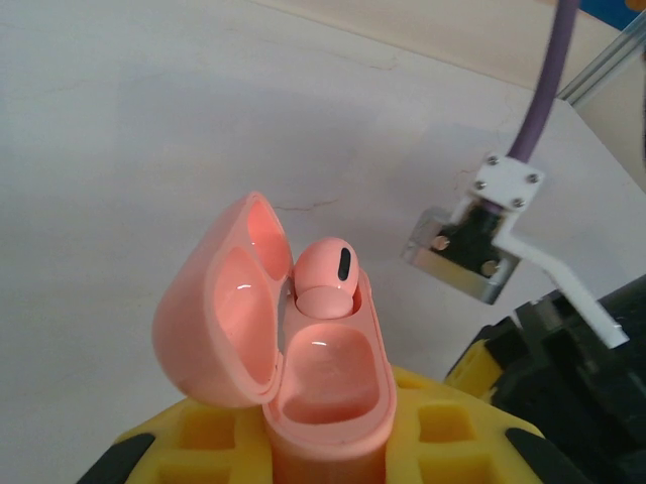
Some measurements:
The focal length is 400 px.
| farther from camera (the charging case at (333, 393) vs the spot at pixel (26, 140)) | the spot at pixel (26, 140) |
